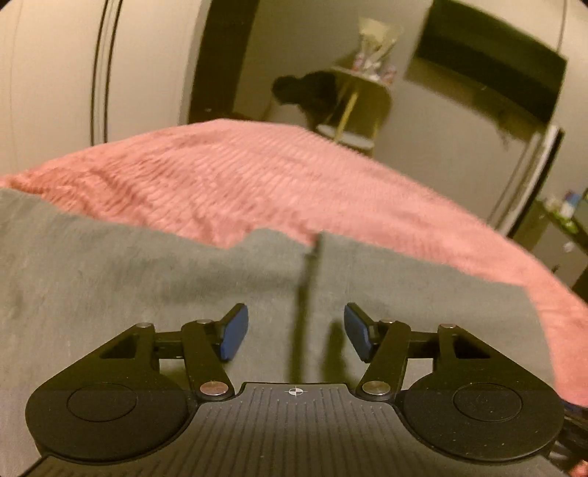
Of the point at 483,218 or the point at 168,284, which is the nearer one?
the point at 168,284

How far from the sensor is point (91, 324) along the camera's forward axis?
0.14 metres

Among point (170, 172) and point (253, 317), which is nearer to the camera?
point (253, 317)

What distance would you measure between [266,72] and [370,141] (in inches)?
45.98

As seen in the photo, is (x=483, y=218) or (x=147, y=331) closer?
(x=147, y=331)

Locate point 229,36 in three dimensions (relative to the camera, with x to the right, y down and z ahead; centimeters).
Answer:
(-65.7, -201.9, 201.1)

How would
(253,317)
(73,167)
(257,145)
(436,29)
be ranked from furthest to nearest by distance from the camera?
(436,29) → (257,145) → (73,167) → (253,317)

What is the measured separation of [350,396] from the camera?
0.197 feet

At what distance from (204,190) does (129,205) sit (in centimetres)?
9.5

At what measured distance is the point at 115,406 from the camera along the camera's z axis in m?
0.05

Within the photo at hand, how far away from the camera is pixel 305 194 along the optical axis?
370 millimetres

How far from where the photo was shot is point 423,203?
470 mm

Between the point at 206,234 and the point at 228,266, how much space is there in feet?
0.25

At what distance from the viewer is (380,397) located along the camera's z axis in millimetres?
60

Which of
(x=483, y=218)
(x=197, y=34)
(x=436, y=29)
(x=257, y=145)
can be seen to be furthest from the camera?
(x=483, y=218)

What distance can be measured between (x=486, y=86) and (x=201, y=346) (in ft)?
6.50

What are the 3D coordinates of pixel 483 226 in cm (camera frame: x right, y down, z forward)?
(39.9, -4.4, 49.8)

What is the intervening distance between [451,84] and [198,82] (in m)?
2.27

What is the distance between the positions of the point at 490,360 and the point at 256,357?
0.416 ft

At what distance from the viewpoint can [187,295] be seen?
7.21 inches

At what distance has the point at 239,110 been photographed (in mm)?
2396

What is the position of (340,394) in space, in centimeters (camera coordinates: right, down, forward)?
(1.1, 3.7, 6.1)

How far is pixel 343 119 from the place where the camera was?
1526 mm
